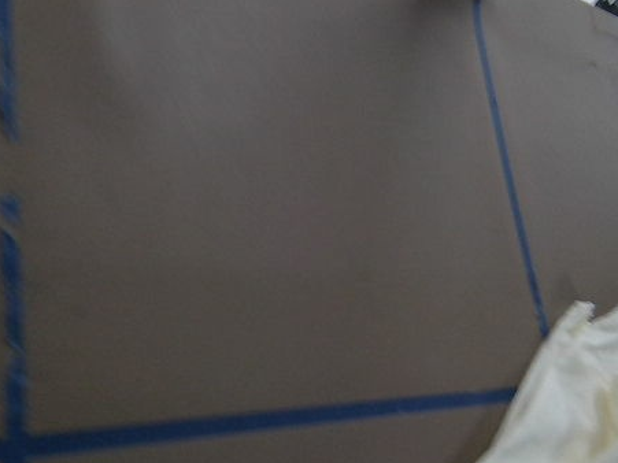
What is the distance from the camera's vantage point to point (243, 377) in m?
0.356

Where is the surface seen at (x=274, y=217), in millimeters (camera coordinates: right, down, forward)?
(-22, -9, 400)

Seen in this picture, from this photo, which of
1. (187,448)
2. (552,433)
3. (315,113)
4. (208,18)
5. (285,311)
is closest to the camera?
(187,448)

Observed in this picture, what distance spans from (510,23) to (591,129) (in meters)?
0.137

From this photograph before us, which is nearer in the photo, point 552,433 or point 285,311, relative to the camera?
point 285,311

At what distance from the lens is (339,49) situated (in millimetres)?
476

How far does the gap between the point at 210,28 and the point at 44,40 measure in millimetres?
109

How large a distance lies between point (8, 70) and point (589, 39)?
612mm

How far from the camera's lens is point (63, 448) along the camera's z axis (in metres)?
0.293

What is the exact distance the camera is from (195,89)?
0.393 m

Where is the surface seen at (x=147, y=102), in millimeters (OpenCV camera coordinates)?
(-95, -76, 371)

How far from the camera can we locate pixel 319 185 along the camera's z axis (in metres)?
0.429

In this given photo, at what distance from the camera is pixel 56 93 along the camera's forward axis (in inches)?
13.42

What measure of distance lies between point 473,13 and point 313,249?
314 millimetres

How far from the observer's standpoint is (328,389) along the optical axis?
38.6cm

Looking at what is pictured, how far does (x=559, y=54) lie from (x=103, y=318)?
0.544m

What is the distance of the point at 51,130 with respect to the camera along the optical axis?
1.095 ft

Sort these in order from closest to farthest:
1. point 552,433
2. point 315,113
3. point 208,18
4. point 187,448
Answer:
1. point 187,448
2. point 208,18
3. point 315,113
4. point 552,433

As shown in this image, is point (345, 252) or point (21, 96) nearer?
point (21, 96)

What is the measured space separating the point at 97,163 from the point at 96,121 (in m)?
0.025

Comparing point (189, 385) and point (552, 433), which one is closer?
point (189, 385)

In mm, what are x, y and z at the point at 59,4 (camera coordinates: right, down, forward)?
(-140, -128, 356)

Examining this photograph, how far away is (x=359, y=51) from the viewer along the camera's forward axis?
489mm
